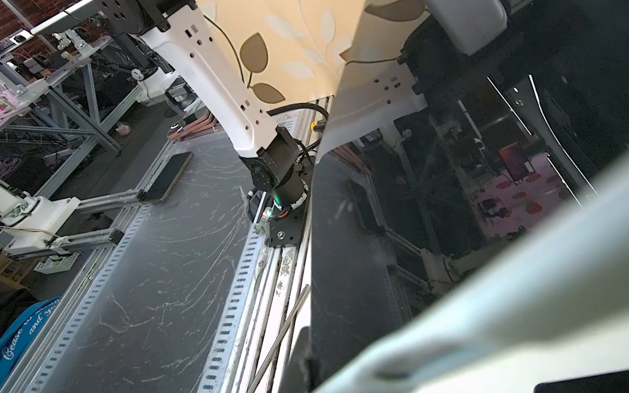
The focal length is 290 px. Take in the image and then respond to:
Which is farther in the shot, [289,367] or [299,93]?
[299,93]

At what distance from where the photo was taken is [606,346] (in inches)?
11.12

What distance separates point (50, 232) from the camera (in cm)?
82.7

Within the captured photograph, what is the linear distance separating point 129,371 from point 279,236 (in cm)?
30.4

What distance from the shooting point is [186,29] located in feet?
1.126

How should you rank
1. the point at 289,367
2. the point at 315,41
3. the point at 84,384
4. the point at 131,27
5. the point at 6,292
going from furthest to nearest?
the point at 6,292 → the point at 315,41 → the point at 84,384 → the point at 131,27 → the point at 289,367

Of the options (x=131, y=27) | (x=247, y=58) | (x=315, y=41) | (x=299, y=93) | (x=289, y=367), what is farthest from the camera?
(x=299, y=93)

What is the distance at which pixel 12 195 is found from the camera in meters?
0.821

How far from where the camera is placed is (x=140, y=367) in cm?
49.9

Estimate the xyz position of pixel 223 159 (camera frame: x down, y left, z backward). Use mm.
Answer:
(-92, 233, -771)

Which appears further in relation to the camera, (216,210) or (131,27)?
(216,210)

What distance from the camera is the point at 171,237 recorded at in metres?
0.664

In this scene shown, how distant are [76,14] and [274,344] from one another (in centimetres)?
92.5

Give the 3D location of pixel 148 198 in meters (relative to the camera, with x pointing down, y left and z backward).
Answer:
(0.002, 0.423, -0.784)

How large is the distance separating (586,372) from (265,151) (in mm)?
441

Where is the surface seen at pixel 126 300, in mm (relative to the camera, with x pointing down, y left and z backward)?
(187, 361, -605)

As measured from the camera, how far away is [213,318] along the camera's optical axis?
493 mm

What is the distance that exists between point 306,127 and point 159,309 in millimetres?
455

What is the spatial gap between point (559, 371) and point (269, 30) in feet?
2.376

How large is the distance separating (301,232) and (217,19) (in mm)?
500

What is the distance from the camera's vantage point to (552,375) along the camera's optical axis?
0.944ft

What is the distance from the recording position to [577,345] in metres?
0.292

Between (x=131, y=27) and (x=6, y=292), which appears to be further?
(x=6, y=292)
